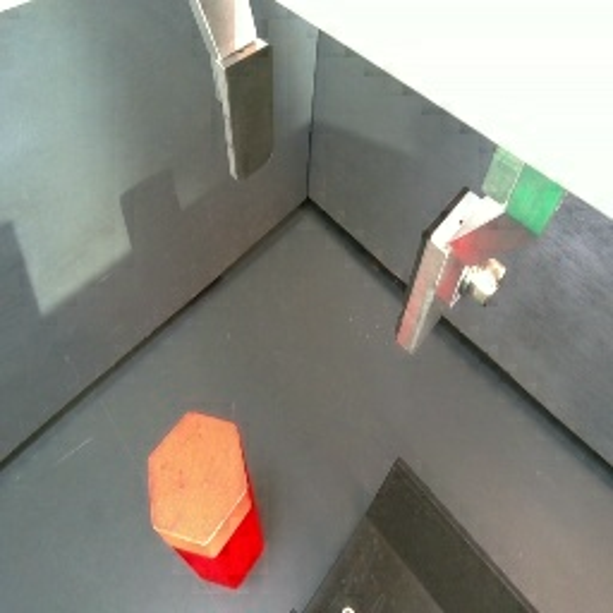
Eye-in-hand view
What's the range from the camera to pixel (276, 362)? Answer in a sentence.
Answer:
In this image, the depth of pixel (276, 362) is roughly 12.8 inches.
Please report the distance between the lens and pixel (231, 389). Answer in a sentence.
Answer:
The depth at pixel (231, 389) is 12.3 inches.
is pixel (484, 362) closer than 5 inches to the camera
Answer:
no
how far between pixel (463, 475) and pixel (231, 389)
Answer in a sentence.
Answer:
Between pixel (463, 475) and pixel (231, 389), the distance is 7.4 inches.
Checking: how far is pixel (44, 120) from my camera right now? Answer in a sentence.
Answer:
The estimated depth of pixel (44, 120) from the camera is 11.1 inches.
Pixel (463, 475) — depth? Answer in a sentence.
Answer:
Pixel (463, 475) appears at a camera distance of 11.0 inches.
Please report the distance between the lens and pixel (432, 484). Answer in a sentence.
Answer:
Along the camera's viewing axis, pixel (432, 484) is 10.9 inches out.
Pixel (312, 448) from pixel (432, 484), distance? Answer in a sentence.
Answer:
The straight-line distance between pixel (312, 448) and pixel (432, 484) is 3.6 inches.
